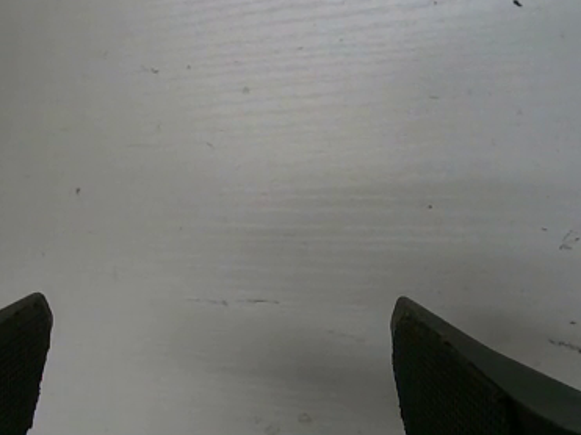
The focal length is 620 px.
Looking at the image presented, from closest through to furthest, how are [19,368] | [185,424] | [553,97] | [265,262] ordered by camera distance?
[19,368]
[553,97]
[265,262]
[185,424]

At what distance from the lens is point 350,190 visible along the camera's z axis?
226 millimetres

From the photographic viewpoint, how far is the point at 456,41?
0.687 ft

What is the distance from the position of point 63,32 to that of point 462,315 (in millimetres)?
186

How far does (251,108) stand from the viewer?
0.746 ft

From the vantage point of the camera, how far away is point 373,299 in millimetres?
231

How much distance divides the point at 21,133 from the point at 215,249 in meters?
0.095

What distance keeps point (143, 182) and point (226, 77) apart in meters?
0.053

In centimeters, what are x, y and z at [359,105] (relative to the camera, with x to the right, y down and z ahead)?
(2.4, -3.9, 22.0)

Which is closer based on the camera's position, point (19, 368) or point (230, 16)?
point (19, 368)

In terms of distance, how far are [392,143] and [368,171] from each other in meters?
0.013

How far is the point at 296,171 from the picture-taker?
0.228 m

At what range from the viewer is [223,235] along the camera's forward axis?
23.9cm

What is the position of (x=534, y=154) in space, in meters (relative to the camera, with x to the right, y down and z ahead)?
(0.081, -0.021, 0.211)

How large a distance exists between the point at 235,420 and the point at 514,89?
0.165 metres

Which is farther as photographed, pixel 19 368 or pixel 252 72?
pixel 252 72

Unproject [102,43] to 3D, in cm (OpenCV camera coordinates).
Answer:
(-7.3, -6.7, 23.4)

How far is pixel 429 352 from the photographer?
117 mm

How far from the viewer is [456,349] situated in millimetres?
109

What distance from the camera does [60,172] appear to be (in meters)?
0.248

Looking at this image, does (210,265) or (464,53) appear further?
(210,265)

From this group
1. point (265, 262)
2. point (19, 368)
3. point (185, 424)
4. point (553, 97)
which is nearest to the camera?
point (19, 368)

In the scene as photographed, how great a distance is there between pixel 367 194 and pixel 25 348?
0.133 m
